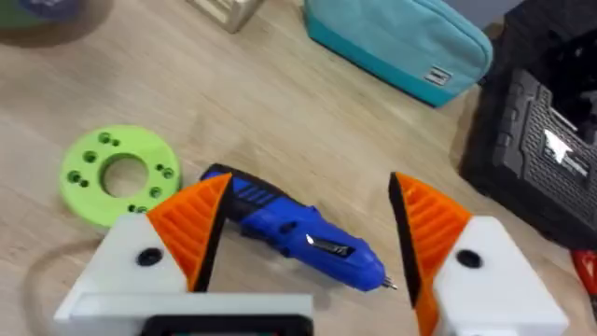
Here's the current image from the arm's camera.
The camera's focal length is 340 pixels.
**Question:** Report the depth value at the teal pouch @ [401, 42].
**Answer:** Depth: 38 centimeters.

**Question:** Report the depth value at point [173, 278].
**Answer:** Depth: 11 centimeters.

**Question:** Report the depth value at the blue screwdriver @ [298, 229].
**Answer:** Depth: 31 centimeters.

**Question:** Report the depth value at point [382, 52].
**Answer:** Depth: 39 centimeters.

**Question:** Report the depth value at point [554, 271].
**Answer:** Depth: 48 centimeters.

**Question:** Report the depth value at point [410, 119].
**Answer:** Depth: 44 centimeters.

